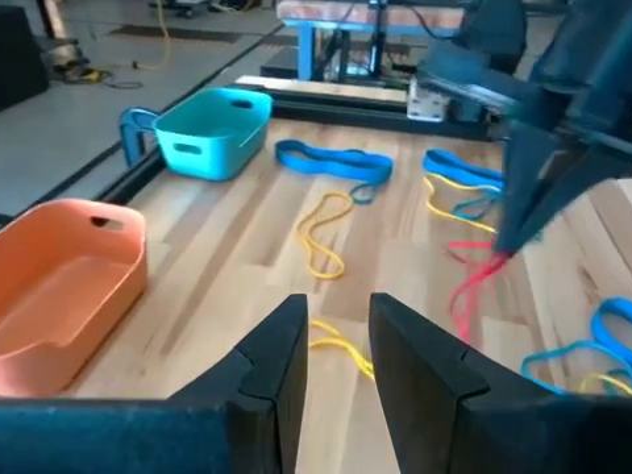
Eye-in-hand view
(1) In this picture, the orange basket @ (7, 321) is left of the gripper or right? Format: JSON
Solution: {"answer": "left"}
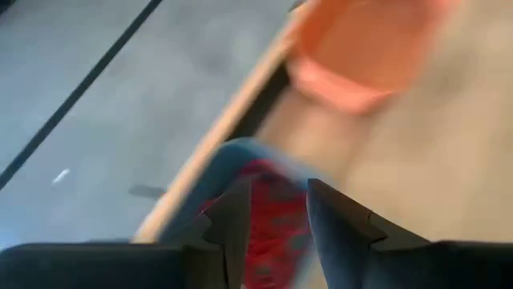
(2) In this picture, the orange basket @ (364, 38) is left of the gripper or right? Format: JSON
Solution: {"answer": "right"}
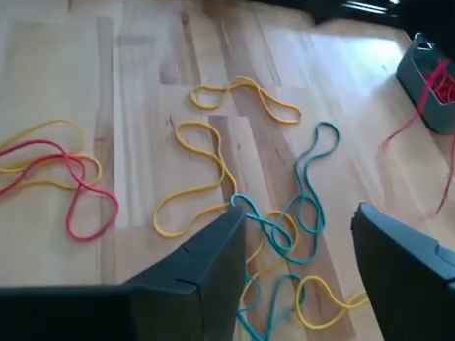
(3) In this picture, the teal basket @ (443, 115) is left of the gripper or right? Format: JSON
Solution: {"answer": "right"}
